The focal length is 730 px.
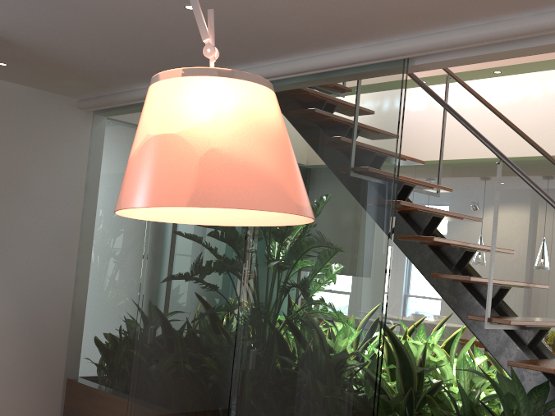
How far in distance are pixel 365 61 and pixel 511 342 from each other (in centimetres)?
142

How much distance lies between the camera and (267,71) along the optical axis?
12.3ft

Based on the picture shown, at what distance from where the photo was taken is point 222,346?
3.88 meters

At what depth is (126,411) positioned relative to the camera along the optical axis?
4486mm

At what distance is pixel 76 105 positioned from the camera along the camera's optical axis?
510cm

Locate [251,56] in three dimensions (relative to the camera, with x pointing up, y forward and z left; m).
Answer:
(0.76, 3.66, 0.13)

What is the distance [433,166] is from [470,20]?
3189 mm

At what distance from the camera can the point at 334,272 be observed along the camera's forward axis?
11.2 feet

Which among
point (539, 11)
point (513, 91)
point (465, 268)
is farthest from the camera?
point (513, 91)

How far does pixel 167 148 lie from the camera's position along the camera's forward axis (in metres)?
1.16

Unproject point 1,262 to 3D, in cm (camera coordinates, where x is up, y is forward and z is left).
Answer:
(-36, 473, 182)

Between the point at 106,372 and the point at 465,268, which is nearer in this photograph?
the point at 465,268

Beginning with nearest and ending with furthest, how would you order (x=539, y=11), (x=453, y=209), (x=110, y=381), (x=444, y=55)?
(x=539, y=11), (x=444, y=55), (x=110, y=381), (x=453, y=209)

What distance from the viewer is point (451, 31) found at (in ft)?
9.84

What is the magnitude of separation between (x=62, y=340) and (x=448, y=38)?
3418 mm

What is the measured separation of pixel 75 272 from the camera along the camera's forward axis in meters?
5.11

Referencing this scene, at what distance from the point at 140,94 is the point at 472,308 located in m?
2.40

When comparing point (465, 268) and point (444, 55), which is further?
point (465, 268)

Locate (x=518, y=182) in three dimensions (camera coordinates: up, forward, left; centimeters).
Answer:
(19, 549, -179)

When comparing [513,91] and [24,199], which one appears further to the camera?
[513,91]

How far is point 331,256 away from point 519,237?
251 cm

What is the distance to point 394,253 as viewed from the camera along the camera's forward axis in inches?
243

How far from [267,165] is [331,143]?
2375 millimetres
